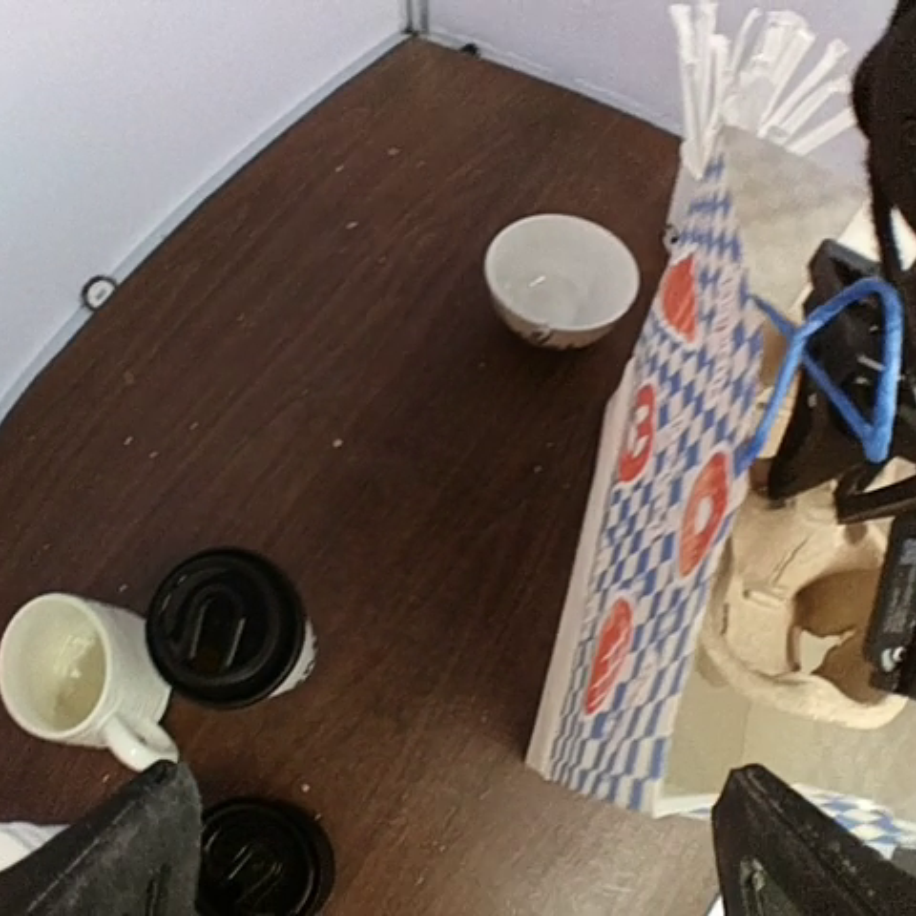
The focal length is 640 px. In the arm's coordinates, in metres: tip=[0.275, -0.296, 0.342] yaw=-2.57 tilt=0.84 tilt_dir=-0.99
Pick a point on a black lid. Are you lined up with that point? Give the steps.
Black lid: at (226, 619)
Going straight down, the gripper lands at: (462, 759)
Error right in the picture ≈ -0.122 m
Error up in the picture ≈ 0.070 m
Picture right, in the arm's axes = (cos(yaw), sin(yaw)) = (cos(-2.57), sin(-2.57)) = (-0.841, -0.541)
Picture up, in the arm's axes = (-sin(yaw), cos(yaw)) = (0.541, -0.841)
Move = error right × picture right + error up × picture up = -0.122 × (-0.841, -0.541) + 0.070 × (0.541, -0.841) = (0.140, 0.007) m
Target = tip + move = (0.275, -0.296) + (0.140, 0.007) = (0.415, -0.289) m
Length of the move = √(0.140² + 0.007²) = 0.140 m
Lined up (within 0.02 m)? 0.140 ≥ 0.02, so no
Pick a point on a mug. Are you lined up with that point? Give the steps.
Mug: at (81, 682)
Going straight down, the gripper lands at: (462, 759)
Error right in the picture ≈ -0.280 m
Error up in the picture ≈ 0.035 m
Picture right, in the arm's axes = (cos(yaw), sin(yaw)) = (cos(-2.57), sin(-2.57)) = (-0.841, -0.541)
Picture up, in the arm's axes = (-sin(yaw), cos(yaw)) = (0.541, -0.841)
Move = error right × picture right + error up × picture up = -0.280 × (-0.841, -0.541) + 0.035 × (0.541, -0.841) = (0.254, 0.122) m
Target = tip + move = (0.275, -0.296) + (0.254, 0.122) = (0.529, -0.174) m
Length of the move = √(0.254² + 0.122²) = 0.282 m
Lined up (within 0.02 m)? 0.282 ≥ 0.02, so no
